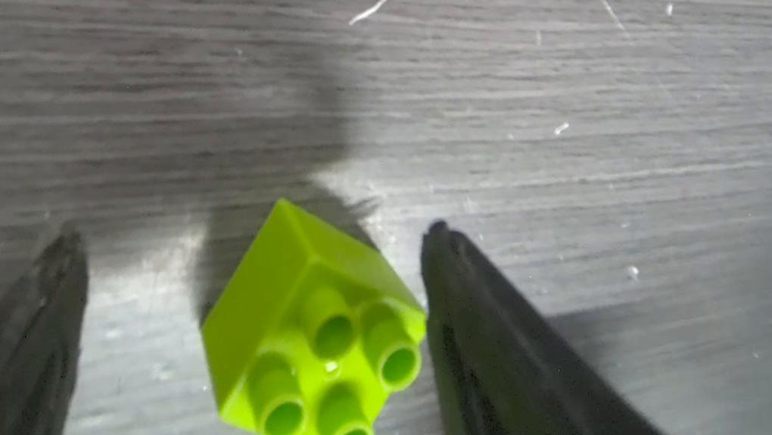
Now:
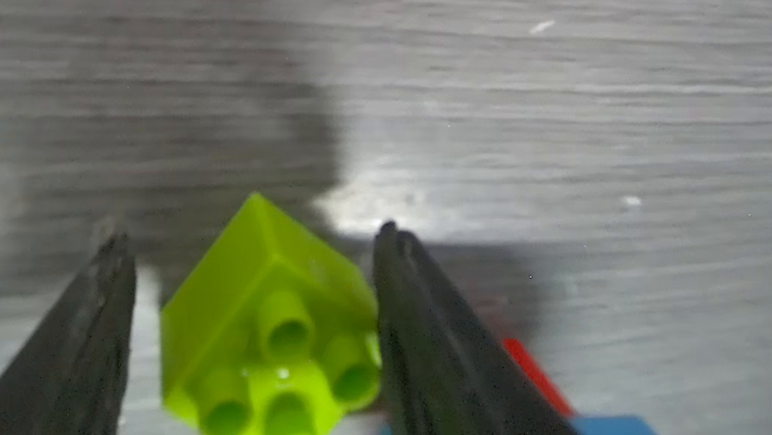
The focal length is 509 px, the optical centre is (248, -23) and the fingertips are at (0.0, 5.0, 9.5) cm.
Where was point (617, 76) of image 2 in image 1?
[622, 164]
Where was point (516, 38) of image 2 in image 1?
[540, 140]
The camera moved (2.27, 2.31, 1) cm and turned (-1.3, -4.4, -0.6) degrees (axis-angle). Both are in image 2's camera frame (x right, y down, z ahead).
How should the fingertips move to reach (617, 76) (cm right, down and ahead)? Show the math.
Match in image 1: (622, 164)
Lens distortion: small
Without the rotation = (622, 164) rotated by (1.3, 4.4, 0.6) degrees = (680, 167)
Disparity in y = 167 - 76 = 91 px
Pixels from centre = 167 - (-23) = 190 px
Depth = (focal length × move down - pixels from centre × move ahead) / disparity = (509 × 2.31 - 190 × 1) / 91 = (1175.79 - 190) / 91 = 985.79 / 91 = 10.8 cm
Right of the camera = (x - centre x) × depth / focal length = (617 - 248) × 10.8 / 509 = 7.8 cm
Down from the camera = (y - centre y) × depth / focal length = (76 - (-23)) × 10.8 / 509 = 2.1 cm
Offset = (right, down, depth) - fingertips = (7.8, 2.1, 10.8) - (0.0, 5.0, 9.5) = (7.8, -2.9, 1.3) cm
Between the fingers? no
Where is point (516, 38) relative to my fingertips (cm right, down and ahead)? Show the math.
Match in image 1: (540, 140)
Lens distortion: small
Without the rotation = (540, 140) rotated by (1.3, 4.4, 0.6) degrees = (590, 138)
Disparity in y = 138 - 38 = 100 px
Pixels from centre = 138 - (-23) = 161 px
Depth = (focal length × move down - pixels from centre × move ahead) / disparity = (509 × 2.31 - 161 × 1) / 100 = (1175.79 - 161) / 100 = 1014.79 / 100 = 10.1 cm
Right of the camera = (x - centre x) × depth / focal length = (516 - 248) × 10.1 / 509 = 5.3 cm
Down from the camera = (y - centre y) × depth / focal length = (38 - (-23)) × 10.1 / 509 = 1.2 cm
Offset = (right, down, depth) - fingertips = (5.3, 1.2, 10.1) - (0.0, 5.0, 9.5) = (5.3, -3.8, 0.6) cm
Between the fingers? no
